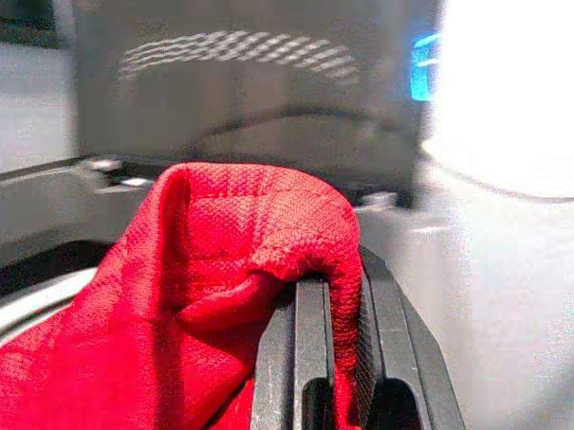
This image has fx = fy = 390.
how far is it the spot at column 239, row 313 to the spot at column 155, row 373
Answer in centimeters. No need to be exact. 2
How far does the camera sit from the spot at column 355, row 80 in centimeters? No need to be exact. 36
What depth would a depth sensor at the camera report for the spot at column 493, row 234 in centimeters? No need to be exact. 46
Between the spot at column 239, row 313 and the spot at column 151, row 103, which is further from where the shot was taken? spot at column 151, row 103
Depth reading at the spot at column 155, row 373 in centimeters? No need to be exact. 9
